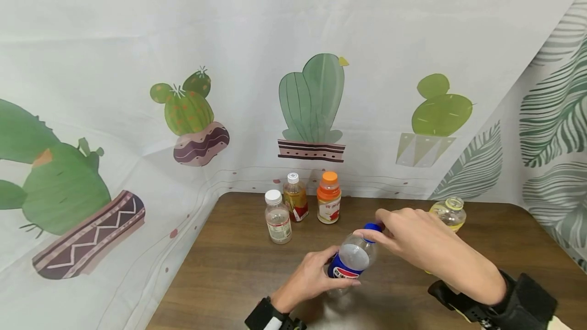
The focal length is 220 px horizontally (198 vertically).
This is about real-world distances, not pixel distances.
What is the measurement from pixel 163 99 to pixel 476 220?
0.880 metres

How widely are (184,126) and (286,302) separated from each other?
0.469 metres

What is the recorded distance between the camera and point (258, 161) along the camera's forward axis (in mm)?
678

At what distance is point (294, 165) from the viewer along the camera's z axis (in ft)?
2.208

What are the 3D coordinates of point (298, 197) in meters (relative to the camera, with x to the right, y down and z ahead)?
(0.003, 0.099, 0.615)

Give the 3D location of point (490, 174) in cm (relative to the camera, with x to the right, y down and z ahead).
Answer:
(54.0, 2.7, 61.7)

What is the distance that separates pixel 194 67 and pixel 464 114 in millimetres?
600

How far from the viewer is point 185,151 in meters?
0.561

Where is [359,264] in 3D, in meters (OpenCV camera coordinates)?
(0.109, 0.195, 0.390)

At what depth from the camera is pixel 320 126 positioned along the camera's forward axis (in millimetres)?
560

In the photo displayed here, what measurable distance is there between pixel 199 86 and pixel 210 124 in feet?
0.392

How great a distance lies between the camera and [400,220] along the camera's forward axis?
28.9 centimetres

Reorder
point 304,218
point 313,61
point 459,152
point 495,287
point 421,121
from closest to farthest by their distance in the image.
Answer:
1. point 495,287
2. point 313,61
3. point 421,121
4. point 459,152
5. point 304,218

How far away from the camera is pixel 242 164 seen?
0.700 meters

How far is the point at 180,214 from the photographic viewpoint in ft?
1.928

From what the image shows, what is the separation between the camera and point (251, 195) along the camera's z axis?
31.45 inches

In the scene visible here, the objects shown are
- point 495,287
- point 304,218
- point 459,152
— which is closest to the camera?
point 495,287

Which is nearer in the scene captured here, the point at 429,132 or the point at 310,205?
the point at 429,132

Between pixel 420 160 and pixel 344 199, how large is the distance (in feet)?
0.892

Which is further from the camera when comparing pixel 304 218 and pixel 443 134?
pixel 304 218

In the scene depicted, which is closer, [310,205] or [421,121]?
[421,121]

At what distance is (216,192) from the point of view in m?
0.767

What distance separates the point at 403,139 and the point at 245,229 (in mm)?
528
